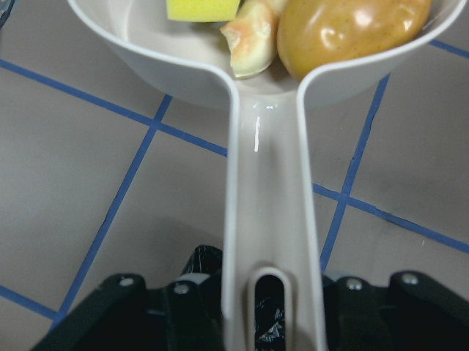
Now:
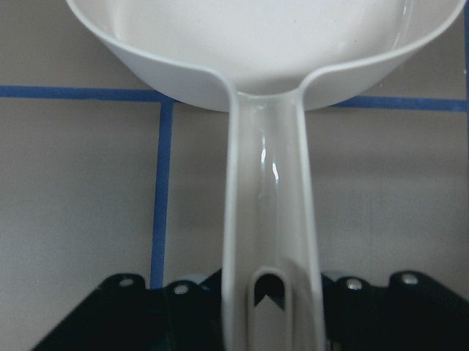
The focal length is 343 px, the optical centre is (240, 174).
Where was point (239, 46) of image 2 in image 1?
out of view
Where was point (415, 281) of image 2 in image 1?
on the gripper
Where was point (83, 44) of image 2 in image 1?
out of view
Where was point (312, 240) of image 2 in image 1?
moved
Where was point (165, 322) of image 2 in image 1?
on the gripper
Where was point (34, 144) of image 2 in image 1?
out of view
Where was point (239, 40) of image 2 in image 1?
out of view
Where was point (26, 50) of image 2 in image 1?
out of view
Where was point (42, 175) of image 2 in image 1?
out of view
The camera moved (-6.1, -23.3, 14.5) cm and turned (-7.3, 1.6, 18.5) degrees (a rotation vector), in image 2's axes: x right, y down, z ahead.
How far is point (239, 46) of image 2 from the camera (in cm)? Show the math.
Match in image 1: out of view, so can't triangulate
Depth by eye ≈ 21.1 cm
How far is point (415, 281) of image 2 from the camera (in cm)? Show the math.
Match in image 1: it moves with the camera, so can't triangulate
Depth by eye ≈ 10.4 cm
